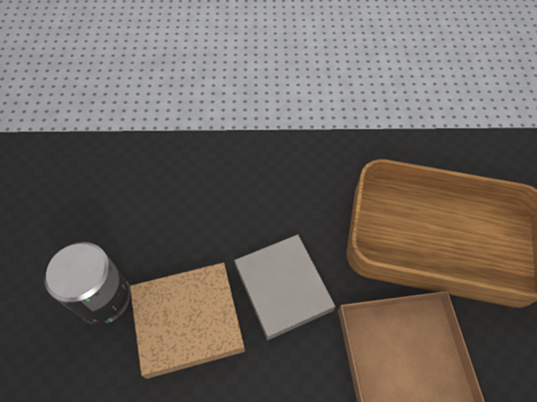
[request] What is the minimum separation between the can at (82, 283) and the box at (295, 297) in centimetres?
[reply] About 14.7 cm
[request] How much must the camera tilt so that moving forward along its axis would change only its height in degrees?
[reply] About 29 deg
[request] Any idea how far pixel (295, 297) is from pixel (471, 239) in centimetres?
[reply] About 27.7 cm
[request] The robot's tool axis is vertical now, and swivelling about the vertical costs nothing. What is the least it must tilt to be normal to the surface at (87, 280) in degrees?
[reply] About 0 deg
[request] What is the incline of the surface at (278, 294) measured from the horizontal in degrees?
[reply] About 0 deg
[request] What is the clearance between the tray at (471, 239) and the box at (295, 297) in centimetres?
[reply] About 5.2 cm
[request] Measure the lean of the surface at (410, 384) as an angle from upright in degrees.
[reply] About 90 deg
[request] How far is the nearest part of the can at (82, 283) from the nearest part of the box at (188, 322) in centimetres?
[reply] About 0.5 cm
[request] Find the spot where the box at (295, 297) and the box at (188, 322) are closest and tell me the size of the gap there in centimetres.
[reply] About 1.5 cm
